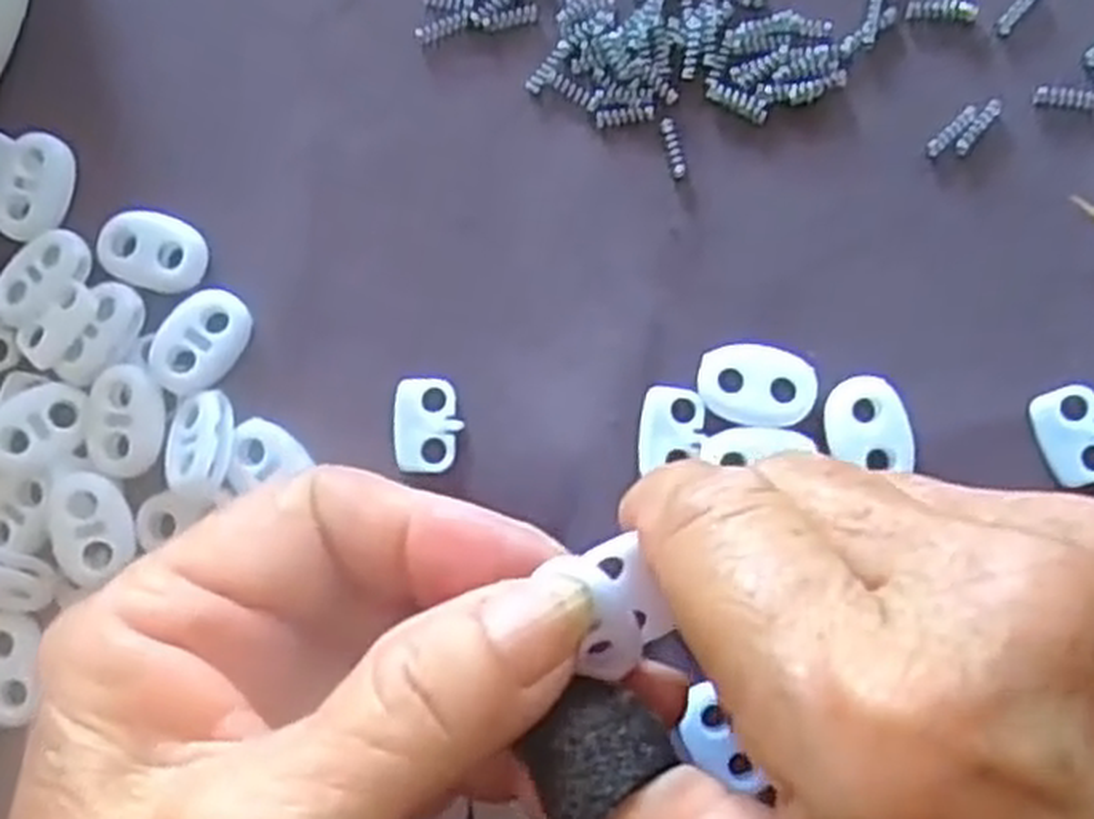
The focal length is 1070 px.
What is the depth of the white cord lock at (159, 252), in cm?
22.0
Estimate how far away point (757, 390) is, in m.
0.207
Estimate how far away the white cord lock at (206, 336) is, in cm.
21.5
